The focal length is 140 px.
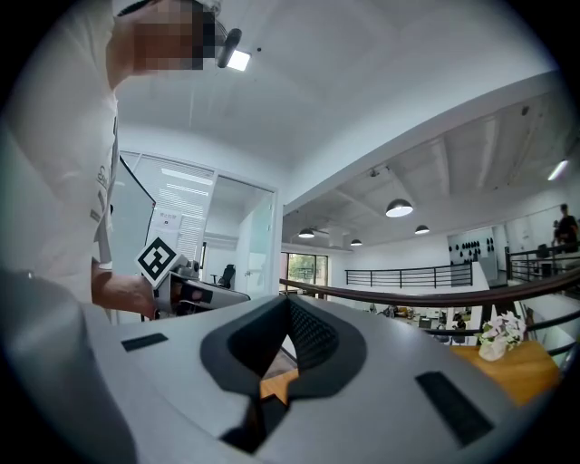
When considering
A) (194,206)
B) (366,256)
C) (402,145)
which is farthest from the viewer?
(366,256)

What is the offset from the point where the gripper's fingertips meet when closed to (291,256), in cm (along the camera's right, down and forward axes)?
(0.3, 126.6, 635.8)

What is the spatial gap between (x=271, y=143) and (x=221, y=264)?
12.970 feet

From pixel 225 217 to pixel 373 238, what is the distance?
6352mm

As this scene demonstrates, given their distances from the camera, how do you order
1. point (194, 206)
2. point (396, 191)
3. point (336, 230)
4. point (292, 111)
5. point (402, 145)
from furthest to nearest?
point (336, 230) > point (396, 191) > point (292, 111) > point (194, 206) > point (402, 145)

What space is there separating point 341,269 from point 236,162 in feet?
23.34

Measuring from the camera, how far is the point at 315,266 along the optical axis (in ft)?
23.18

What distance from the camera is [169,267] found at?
157 millimetres

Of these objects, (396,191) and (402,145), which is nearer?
(402,145)

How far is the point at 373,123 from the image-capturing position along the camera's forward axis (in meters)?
1.01

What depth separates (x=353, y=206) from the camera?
16.035ft

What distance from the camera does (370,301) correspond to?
2.944 feet

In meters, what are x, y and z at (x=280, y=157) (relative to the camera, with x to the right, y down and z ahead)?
(-0.203, -1.339, 2.366)

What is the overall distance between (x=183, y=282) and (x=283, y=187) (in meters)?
2.25

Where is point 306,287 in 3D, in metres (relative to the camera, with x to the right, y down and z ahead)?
(0.179, 0.685, 1.528)

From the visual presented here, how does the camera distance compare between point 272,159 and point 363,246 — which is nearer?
point 272,159

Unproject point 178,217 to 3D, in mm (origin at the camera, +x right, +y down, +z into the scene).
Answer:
(-1331, -145, 1339)

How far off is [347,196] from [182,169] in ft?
13.63

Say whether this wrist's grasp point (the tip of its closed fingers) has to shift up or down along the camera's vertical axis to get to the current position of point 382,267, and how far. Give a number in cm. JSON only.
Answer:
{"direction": "down", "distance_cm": 174.2}

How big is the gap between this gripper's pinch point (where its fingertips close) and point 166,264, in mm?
186

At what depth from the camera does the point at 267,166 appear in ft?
7.17

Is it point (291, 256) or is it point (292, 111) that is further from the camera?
point (291, 256)

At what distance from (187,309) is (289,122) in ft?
9.44

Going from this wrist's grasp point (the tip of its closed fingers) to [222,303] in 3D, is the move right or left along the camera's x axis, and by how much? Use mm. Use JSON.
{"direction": "left", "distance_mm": 95}

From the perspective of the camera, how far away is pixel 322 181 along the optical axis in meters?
1.55

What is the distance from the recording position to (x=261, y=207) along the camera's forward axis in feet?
8.17

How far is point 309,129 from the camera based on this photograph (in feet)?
6.68
